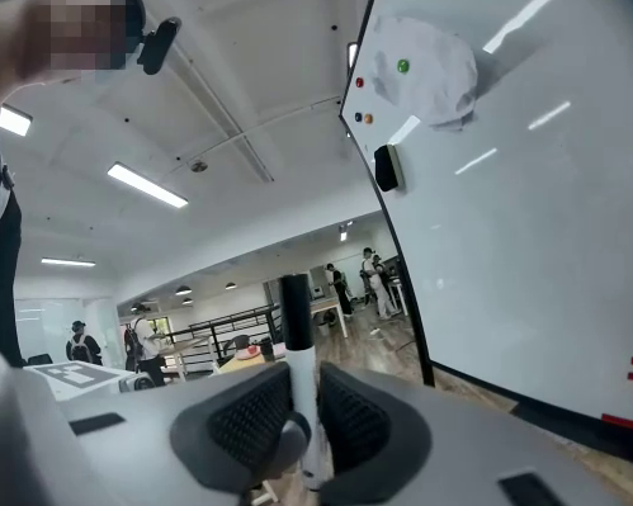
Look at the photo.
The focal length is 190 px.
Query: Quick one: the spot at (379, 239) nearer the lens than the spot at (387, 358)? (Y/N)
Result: N
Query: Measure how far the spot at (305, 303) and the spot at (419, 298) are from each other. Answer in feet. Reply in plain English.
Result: About 1.7 feet apart.
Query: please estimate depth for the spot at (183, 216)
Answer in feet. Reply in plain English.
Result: It's roughly 10.4 feet from the lens.
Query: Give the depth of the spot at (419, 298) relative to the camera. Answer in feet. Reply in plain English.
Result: The spot at (419, 298) sits about 1.7 feet away.
